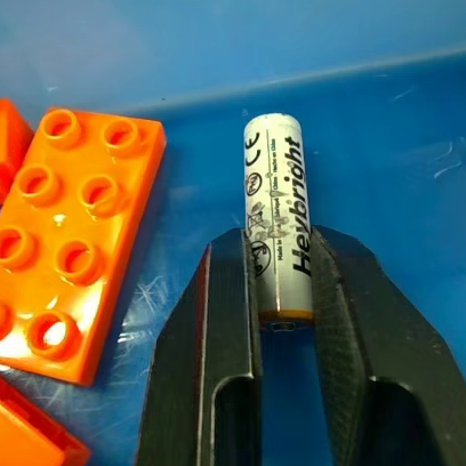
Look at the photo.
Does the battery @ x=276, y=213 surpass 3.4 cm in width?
no
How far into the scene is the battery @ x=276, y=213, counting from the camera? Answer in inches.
4 in
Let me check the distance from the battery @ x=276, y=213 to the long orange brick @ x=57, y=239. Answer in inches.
2 in
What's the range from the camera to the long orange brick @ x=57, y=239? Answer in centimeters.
10 cm
